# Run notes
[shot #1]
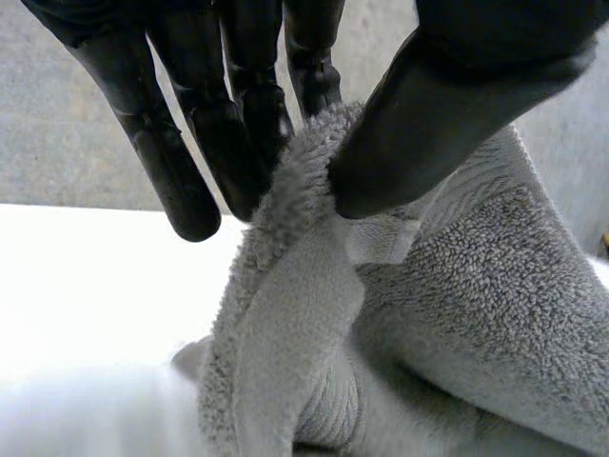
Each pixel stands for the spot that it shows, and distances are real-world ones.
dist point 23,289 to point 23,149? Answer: about 28.3cm
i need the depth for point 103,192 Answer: about 56.0cm
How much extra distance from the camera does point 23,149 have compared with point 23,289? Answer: about 18.4cm
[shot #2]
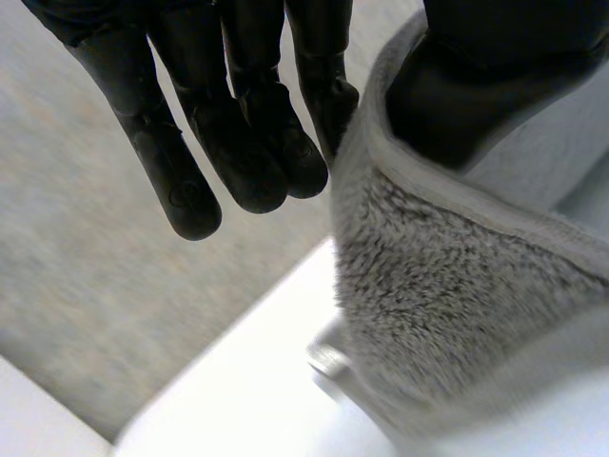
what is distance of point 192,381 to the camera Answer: about 57.8cm
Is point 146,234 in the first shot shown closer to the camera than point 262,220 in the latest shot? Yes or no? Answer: yes
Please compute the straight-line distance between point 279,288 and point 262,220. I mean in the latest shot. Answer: about 12.3cm
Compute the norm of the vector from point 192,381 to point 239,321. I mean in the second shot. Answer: about 12.1cm
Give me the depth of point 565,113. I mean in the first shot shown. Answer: about 87.9cm
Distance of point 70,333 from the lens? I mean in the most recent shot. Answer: about 56.3cm
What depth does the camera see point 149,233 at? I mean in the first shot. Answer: about 50.4cm
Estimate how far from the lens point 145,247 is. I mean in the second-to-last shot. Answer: about 45.6cm
